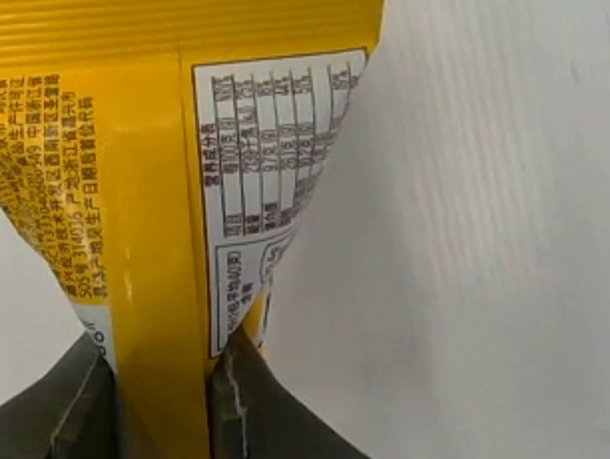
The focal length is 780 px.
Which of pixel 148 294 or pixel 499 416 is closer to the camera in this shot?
pixel 148 294

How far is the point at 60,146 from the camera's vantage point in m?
0.102

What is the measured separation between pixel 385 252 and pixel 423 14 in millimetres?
62

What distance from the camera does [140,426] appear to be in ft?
0.391

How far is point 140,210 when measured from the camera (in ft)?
0.344

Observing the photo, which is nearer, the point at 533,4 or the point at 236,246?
the point at 236,246

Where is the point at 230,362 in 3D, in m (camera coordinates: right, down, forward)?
(-0.011, 0.020, 0.116)

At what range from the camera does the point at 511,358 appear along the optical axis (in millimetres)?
217

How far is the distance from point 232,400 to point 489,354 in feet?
0.431

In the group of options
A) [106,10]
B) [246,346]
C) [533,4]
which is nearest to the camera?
[106,10]

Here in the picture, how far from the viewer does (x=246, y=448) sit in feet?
0.278

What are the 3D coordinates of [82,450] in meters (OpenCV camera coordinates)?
(-0.026, 0.026, 0.089)

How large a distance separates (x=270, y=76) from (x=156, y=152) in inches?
0.72

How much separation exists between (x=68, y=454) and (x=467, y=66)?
15.5 centimetres

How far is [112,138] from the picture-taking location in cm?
10.1

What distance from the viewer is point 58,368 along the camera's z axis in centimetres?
10.9

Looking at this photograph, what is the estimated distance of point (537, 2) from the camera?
0.202 m

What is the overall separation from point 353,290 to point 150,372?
0.354ft

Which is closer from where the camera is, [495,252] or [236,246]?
[236,246]

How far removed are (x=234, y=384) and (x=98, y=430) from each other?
0.063 ft

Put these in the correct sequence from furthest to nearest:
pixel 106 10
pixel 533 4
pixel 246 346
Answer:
1. pixel 533 4
2. pixel 246 346
3. pixel 106 10

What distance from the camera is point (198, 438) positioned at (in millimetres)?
121

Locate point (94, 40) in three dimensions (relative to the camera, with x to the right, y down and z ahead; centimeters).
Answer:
(-2.8, -2.5, 10.1)
